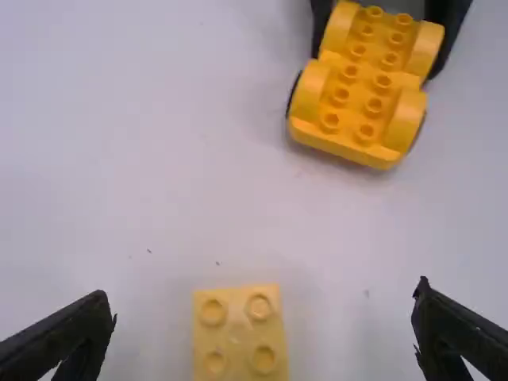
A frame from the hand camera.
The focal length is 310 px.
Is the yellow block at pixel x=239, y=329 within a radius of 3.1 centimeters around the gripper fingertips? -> yes
